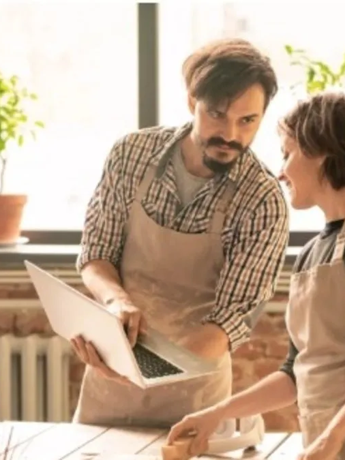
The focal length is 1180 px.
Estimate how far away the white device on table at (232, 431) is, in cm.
239.5
